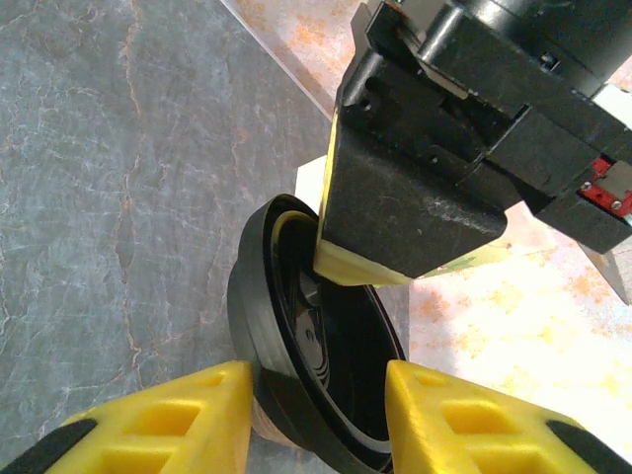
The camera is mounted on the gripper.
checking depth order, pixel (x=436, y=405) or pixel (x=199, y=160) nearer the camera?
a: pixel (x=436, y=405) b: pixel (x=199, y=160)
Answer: a: pixel (x=436, y=405)
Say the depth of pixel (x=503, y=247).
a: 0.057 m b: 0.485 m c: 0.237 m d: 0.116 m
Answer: b: 0.485 m
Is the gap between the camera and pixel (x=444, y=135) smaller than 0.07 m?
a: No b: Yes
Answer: a: No
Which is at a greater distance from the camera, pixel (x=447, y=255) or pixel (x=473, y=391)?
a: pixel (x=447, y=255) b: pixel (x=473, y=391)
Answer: a: pixel (x=447, y=255)
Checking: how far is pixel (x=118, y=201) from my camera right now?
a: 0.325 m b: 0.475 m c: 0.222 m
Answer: a: 0.325 m
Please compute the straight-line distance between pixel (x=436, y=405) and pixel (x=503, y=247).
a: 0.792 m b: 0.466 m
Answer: b: 0.466 m
